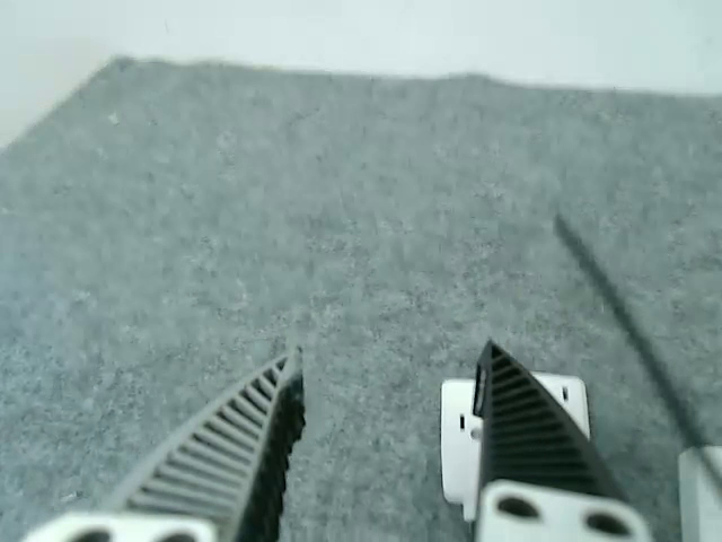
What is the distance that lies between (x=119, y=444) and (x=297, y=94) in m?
0.303

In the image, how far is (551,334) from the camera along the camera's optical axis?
0.256 m

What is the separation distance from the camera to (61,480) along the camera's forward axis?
237 millimetres

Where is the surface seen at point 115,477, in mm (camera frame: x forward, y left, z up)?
(235, 112, -94)

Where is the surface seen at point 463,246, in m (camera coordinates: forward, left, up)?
(0.300, -0.062, 0.015)

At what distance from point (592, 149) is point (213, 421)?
32.6 centimetres

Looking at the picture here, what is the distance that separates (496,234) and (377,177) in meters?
0.093

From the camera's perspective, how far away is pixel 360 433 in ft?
0.770

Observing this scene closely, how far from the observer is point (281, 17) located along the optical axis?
42.3 cm

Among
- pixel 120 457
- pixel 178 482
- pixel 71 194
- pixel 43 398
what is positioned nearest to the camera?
pixel 178 482

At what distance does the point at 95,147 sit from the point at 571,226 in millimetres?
365

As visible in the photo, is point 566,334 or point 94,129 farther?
point 94,129

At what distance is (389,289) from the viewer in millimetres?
286

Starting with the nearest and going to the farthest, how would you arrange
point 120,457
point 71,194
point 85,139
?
point 120,457, point 71,194, point 85,139

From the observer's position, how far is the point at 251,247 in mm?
320

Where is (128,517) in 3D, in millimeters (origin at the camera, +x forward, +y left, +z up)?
(76, 34, -37)

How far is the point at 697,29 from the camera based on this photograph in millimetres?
345

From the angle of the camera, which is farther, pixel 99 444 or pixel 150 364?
pixel 150 364

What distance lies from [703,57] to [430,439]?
0.336m

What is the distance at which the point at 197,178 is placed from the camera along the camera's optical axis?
0.372m

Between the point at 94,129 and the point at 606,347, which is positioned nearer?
the point at 606,347

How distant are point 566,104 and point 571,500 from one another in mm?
363

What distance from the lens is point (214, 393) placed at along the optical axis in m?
0.257
